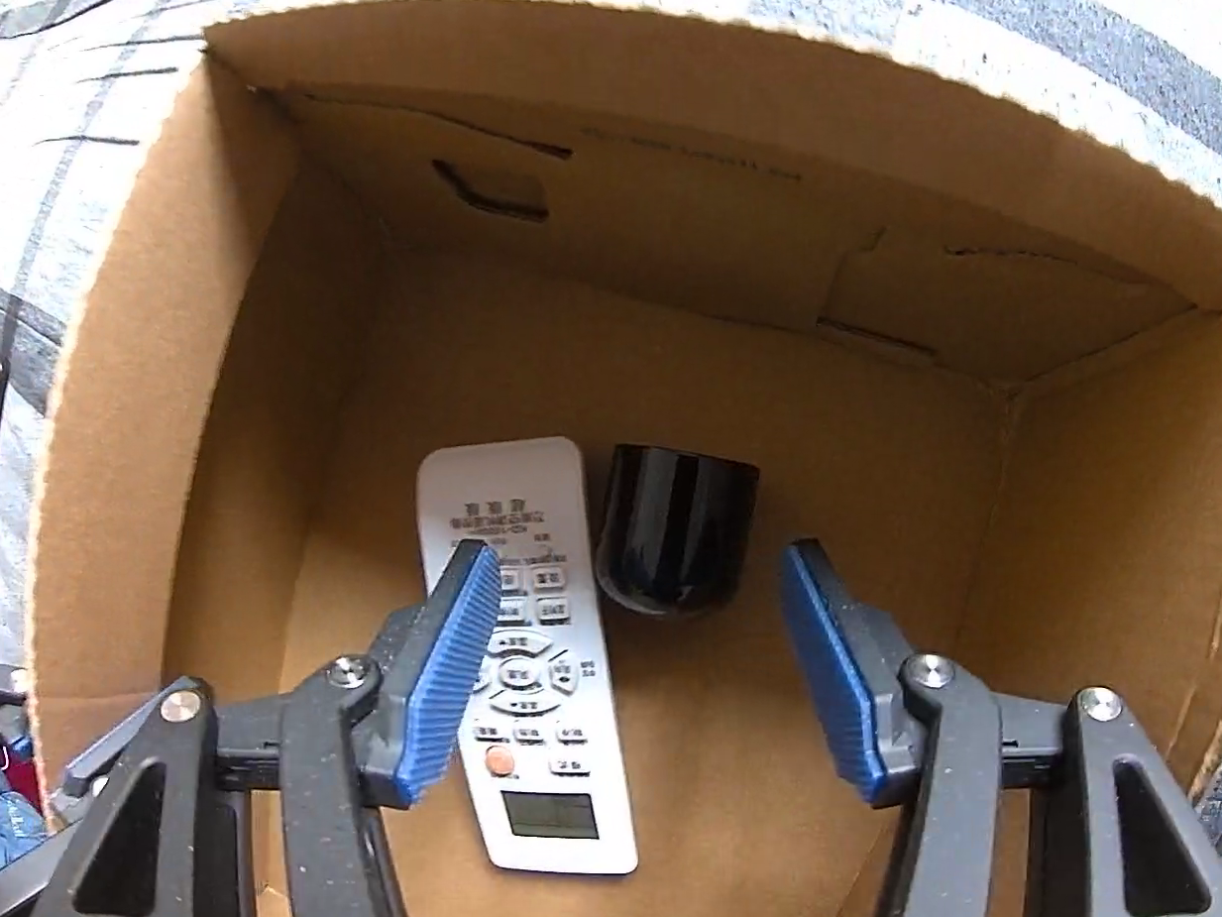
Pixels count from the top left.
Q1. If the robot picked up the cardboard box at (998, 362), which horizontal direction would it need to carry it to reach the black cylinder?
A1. left

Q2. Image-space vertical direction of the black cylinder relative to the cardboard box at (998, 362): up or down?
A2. down

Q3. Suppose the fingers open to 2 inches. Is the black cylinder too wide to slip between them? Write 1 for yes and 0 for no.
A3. 0

